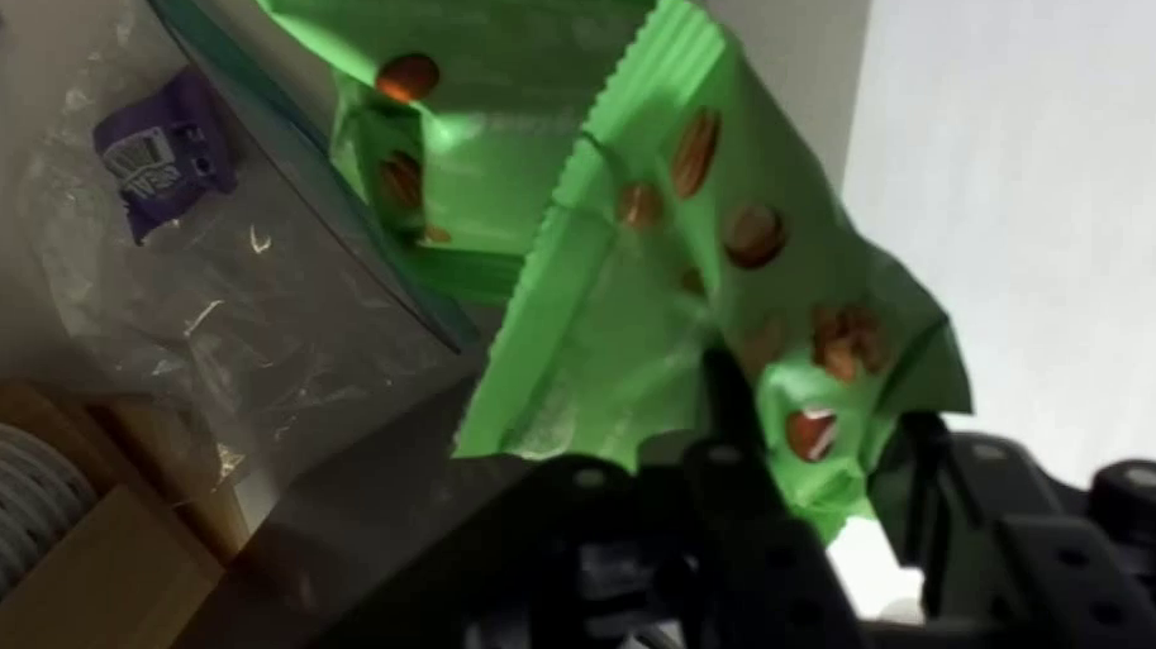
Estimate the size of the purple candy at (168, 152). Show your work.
Physical size ≈ 4.6 cm
Opposite edges: (117, 182), (220, 122)
Size in the image = √((220 − 117)² + (182 − 122)²) = 119 px
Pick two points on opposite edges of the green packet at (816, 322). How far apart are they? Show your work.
Physical size ≈ 7.7 cm
Opposite edges: (546, 216), (967, 382)
Size in the image = √((967 − 546)² + (382 − 216)²) = 453 px
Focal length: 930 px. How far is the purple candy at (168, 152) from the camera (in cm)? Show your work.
Distance = focal length × physical size / size in the image = 930 × 4.6 / 119 = 35.9 cm
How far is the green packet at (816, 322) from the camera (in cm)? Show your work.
Distance = focal length × physical size / size in the image = 930 × 7.7 / 453 = 15.8 cm
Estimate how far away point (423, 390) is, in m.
0.394
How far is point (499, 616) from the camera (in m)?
0.097
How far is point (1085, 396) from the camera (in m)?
0.362
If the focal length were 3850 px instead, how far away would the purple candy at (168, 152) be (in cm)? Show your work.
Distance = focal length × physical size / size in the image = 3850 × 4.6 / 119 = 148.8 cm
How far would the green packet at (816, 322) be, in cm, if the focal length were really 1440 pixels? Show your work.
Distance = focal length × physical size / size in the image = 1440 × 7.7 / 453 = 24.5 cm
